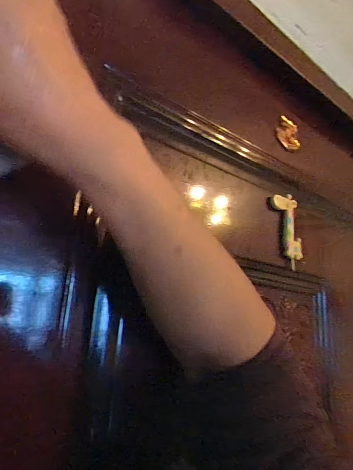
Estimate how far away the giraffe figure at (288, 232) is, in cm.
40.6
